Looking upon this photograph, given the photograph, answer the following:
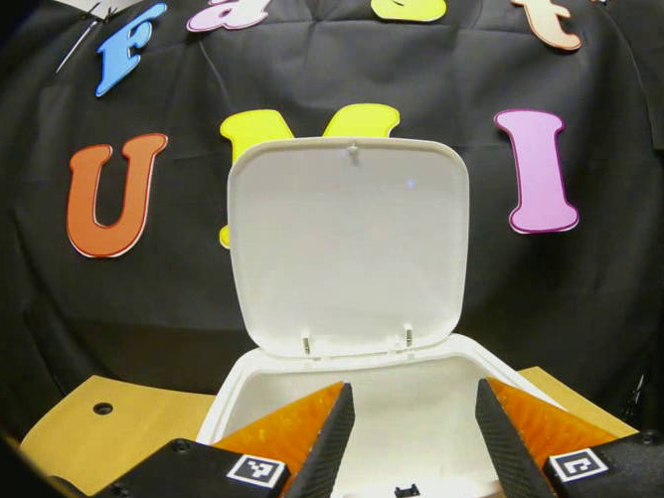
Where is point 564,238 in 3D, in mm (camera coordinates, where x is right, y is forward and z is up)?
(459, 513, 28)

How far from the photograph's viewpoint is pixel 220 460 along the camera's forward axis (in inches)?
2.62

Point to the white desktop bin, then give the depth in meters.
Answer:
[479, 364], 0.209 meters

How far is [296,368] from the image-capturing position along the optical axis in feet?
0.778

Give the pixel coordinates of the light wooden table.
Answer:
(101,444)

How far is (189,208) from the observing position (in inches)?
21.84

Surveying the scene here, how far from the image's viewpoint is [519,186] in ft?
1.710

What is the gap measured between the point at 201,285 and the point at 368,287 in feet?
1.338

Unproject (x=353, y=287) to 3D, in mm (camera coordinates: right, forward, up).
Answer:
(16, 243, -34)

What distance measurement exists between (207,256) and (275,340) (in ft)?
1.176

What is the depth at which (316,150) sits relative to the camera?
0.218 meters

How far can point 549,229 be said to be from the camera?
0.508 metres

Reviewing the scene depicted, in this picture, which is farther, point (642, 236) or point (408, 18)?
point (408, 18)

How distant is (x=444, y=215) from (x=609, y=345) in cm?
66.9

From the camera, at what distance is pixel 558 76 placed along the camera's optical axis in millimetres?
481

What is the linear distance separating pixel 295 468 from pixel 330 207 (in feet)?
0.622

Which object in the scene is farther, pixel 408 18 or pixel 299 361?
pixel 408 18

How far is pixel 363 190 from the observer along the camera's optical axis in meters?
0.227

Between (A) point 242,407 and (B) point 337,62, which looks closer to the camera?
(A) point 242,407
